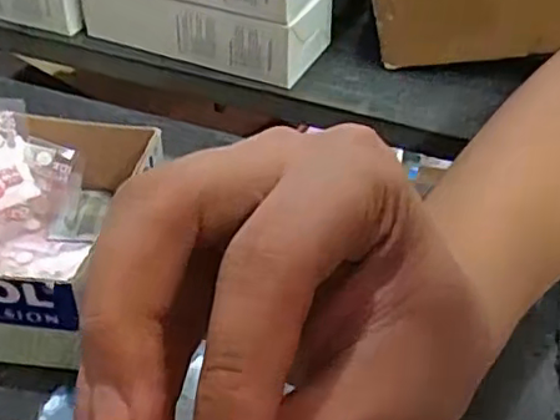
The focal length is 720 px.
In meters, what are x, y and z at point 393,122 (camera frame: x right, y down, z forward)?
(0.066, -0.051, 0.414)

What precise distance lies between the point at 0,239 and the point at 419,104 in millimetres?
249

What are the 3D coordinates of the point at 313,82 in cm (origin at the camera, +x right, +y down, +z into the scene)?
(2.1, -7.9, 44.4)

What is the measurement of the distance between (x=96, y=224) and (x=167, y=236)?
18.2 centimetres

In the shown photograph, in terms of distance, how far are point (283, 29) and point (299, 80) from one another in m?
0.036

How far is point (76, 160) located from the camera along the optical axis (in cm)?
32.3

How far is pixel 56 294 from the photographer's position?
9.41 inches

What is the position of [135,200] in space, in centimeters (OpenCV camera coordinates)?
(-2.9, -0.2, 14.9)

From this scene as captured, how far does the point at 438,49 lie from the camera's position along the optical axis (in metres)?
0.454

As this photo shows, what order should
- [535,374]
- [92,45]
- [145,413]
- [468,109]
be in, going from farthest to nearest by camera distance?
[92,45] > [468,109] > [535,374] > [145,413]

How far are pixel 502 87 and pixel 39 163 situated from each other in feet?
0.896

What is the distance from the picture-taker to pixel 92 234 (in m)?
0.316

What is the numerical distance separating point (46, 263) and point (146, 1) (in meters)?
0.207

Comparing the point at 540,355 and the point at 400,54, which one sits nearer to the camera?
the point at 540,355

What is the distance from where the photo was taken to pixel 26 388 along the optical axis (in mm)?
264

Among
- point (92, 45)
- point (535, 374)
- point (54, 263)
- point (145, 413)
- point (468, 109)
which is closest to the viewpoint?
point (145, 413)

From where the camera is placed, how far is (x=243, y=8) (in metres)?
0.418

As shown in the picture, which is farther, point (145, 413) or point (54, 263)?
point (54, 263)

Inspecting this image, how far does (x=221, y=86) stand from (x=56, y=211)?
16.2 cm

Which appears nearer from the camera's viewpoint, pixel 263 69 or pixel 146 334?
pixel 146 334

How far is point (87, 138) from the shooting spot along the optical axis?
1.048 feet

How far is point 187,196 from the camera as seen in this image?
15.3 cm

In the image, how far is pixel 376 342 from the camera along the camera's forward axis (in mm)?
169
